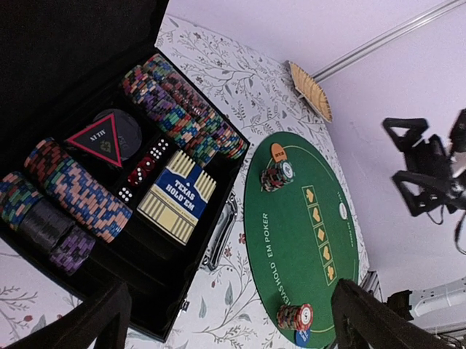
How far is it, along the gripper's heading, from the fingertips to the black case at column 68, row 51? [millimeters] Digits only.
128
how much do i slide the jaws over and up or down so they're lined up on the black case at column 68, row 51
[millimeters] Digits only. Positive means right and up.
(-138, +109)
